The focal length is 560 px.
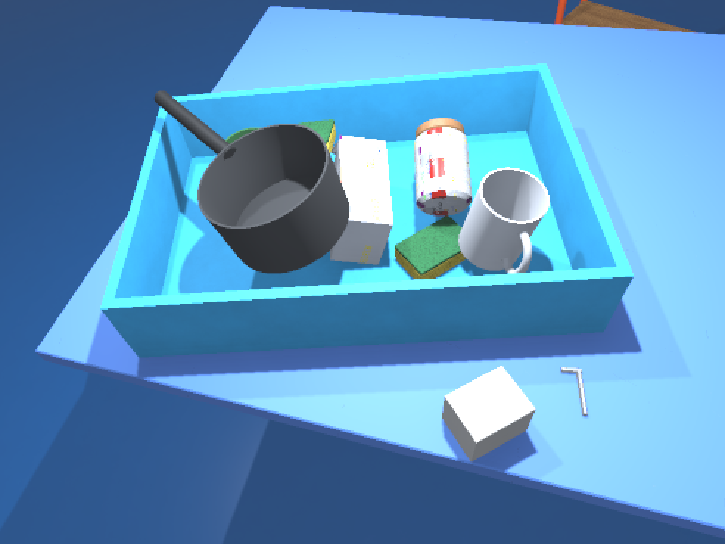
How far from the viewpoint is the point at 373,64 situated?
1.10 m

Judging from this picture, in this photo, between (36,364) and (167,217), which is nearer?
(167,217)

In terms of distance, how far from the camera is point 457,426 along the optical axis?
0.62 metres

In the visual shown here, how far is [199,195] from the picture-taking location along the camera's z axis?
674 millimetres

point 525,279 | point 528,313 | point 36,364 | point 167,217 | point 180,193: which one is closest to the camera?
point 525,279

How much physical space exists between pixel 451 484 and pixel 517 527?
183 mm

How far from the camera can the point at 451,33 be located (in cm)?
114.2

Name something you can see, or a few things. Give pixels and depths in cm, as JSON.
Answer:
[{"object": "sponge", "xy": [431, 249], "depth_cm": 77.1}, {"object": "mug", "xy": [497, 233], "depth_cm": 68.4}, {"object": "jar", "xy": [442, 167], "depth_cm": 75.3}, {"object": "pot", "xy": [268, 190], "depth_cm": 78.1}]

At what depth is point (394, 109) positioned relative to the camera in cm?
90.1

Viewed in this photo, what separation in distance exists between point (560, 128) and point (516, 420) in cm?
41.0

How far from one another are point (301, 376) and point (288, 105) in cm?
43.7

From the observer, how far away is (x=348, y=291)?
0.63 metres

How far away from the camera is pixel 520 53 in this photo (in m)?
1.08

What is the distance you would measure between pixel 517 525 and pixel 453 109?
1.06 meters

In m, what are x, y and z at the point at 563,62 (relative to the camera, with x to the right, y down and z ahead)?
(0.375, -0.392, 1.058)

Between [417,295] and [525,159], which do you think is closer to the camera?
[417,295]

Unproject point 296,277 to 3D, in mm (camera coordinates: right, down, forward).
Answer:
(-94, 8, 795)

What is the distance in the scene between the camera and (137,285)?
714mm
